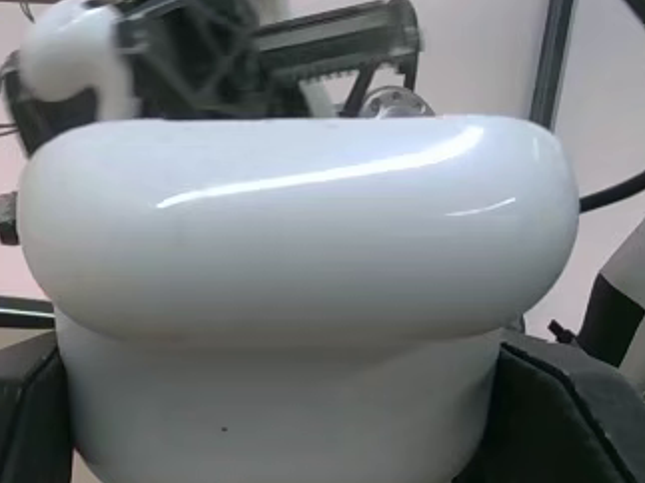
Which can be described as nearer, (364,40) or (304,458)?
(304,458)

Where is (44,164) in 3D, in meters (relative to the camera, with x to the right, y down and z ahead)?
(-0.028, -0.008, 0.077)

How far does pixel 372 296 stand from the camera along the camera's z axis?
7.6cm

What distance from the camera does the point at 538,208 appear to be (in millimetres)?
78

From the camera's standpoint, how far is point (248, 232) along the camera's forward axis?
2.87 inches

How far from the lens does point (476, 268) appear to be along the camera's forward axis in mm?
76

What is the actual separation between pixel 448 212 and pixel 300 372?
2.4 centimetres

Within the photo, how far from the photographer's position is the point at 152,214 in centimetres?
7.2

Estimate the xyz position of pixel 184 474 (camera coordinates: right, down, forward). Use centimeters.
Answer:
(-1.6, 2.7, 8.9)

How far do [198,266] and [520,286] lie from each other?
1.19 inches

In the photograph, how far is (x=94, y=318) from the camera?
75 millimetres

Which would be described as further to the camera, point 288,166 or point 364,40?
point 364,40

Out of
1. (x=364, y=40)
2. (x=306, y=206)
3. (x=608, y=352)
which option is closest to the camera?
(x=306, y=206)

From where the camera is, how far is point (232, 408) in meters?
0.087

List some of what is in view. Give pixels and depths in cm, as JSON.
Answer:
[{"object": "white case", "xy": [286, 302], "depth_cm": 7.5}]

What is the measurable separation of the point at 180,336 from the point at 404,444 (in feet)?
0.100

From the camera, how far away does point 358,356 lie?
86mm

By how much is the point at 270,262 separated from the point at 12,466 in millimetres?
30
